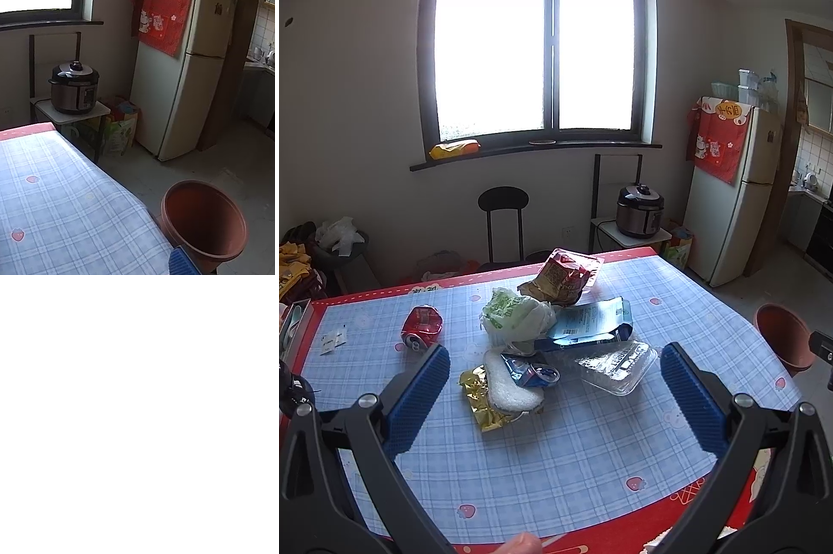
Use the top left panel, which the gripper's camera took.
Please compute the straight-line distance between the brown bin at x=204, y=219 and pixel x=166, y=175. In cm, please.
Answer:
About 111.5 centimetres.
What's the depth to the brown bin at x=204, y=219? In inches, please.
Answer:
Looks like 28.7 inches.
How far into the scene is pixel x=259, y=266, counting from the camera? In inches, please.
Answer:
The camera is 52.1 inches from pixel x=259, y=266.
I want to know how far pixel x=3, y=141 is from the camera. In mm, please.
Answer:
I'd estimate 630 millimetres.
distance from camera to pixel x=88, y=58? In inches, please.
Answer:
67.9 inches or so.
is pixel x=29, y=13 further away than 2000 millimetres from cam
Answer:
No.
